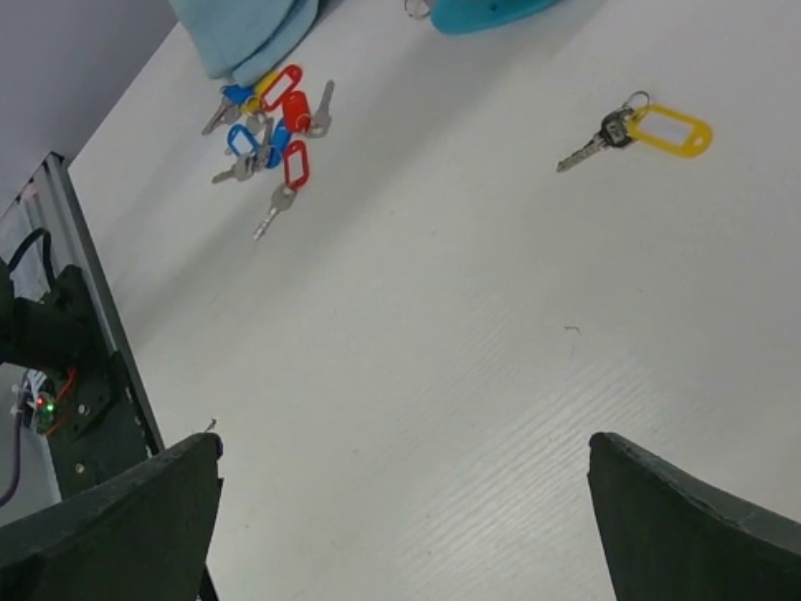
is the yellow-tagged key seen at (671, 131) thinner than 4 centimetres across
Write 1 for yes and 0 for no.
1
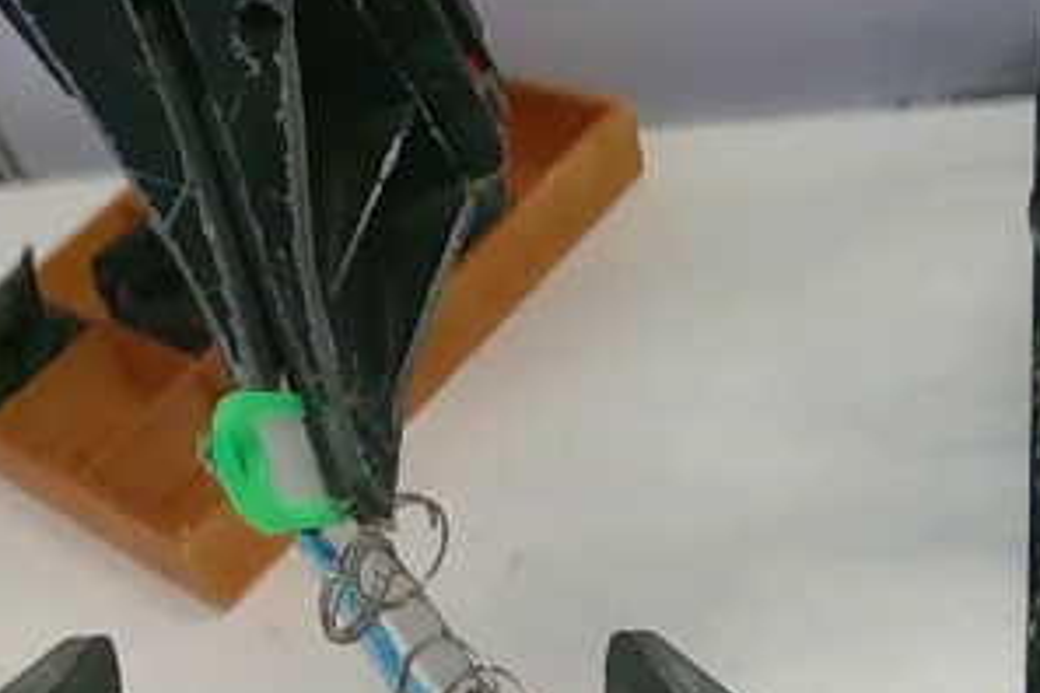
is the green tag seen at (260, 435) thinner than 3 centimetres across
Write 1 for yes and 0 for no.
1
